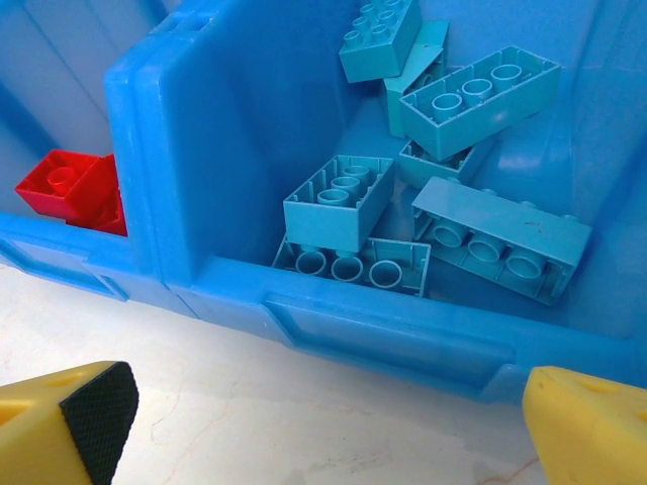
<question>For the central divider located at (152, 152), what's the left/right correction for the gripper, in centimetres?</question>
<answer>Just about 5.3 centimetres left.</answer>
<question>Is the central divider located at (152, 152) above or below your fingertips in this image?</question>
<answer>In the image, the central divider located at (152, 152) is above the fingertips.</answer>
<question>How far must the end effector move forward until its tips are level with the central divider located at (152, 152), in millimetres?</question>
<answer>50 millimetres from the fingertips.</answer>
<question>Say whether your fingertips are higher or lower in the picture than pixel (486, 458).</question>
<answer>The fingertips are higher in the picture.</answer>
